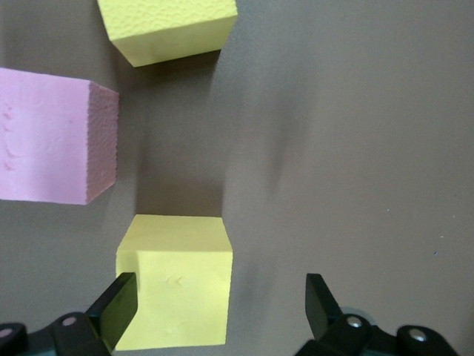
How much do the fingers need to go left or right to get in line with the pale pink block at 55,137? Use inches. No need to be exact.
Left: 3 inches
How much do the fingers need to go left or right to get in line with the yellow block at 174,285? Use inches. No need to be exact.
Left: 1 inch
